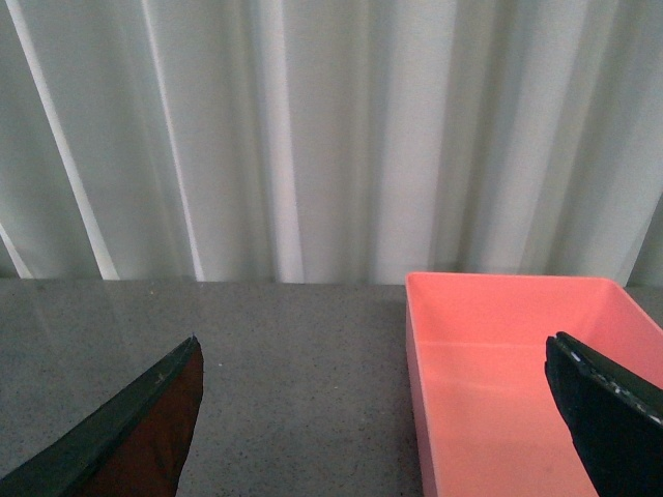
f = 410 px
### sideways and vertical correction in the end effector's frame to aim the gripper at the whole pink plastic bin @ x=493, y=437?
Right by 15.6 cm; down by 30.0 cm.

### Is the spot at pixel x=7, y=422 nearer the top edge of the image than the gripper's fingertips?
No.

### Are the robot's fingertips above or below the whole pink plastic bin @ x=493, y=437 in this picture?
Above.

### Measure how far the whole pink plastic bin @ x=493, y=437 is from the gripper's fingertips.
38.9 cm.

